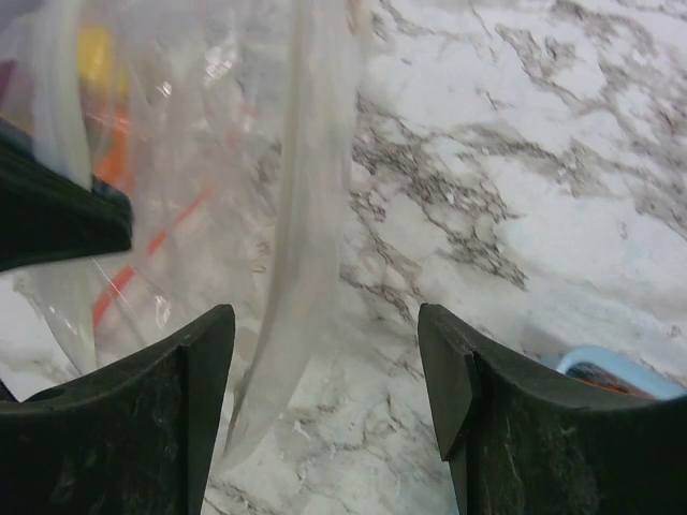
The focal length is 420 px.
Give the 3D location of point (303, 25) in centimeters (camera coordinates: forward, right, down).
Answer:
(38.3, -3.9, -21.4)

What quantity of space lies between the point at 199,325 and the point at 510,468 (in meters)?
0.09

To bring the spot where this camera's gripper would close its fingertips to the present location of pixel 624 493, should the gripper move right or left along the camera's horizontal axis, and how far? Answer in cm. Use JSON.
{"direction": "right", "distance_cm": 3.9}

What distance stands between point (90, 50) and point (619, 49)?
0.44 meters

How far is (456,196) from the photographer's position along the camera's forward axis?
0.34 metres

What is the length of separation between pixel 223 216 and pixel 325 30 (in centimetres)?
19.1

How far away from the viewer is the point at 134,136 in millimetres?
374

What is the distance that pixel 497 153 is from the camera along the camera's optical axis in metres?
0.34

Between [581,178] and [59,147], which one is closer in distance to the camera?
[59,147]

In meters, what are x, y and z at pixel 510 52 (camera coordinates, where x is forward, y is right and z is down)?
(0.344, 0.136, -0.171)

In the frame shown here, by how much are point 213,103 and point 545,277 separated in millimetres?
322

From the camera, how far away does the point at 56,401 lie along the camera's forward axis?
7.0 cm

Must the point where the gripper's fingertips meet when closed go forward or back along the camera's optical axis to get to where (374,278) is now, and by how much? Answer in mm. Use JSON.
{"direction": "forward", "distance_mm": 195}

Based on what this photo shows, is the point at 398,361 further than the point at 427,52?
No

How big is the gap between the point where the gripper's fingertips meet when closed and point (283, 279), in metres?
0.21

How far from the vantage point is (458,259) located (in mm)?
332

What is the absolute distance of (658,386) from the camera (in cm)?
22.0

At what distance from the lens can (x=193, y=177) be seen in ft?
1.25

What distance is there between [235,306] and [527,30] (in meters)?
0.34

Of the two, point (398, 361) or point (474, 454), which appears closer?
point (474, 454)

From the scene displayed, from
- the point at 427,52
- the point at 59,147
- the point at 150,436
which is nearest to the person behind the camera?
the point at 150,436

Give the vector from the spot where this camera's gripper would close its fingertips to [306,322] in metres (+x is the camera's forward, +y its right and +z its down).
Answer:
(0.201, -0.025, 0.034)

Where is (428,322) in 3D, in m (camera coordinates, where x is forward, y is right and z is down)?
(0.133, 0.026, 0.020)

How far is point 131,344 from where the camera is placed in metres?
0.38

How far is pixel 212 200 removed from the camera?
37.9 cm

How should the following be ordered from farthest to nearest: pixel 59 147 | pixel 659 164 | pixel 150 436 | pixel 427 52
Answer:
pixel 427 52 > pixel 659 164 > pixel 59 147 > pixel 150 436

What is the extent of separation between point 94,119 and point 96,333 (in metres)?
0.19
